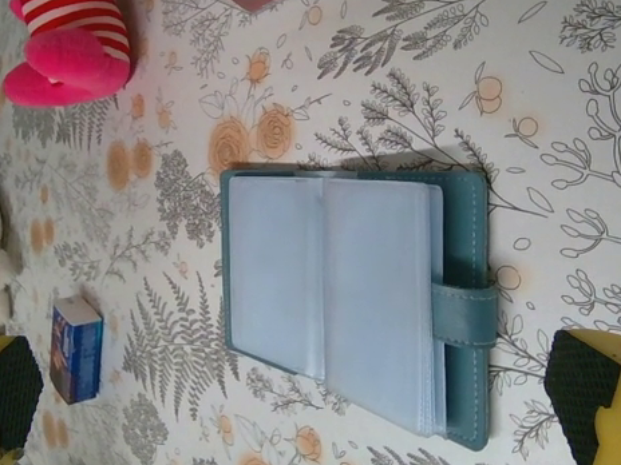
If a marble started at the teal card holder at x=461, y=325 and rolled straight toward the left edge of the photo, would it cross the photo's centre line?
Answer:
yes
Which side of the image centre is crowded by the small blue box at x=76, y=325, left or right?
Answer:
left
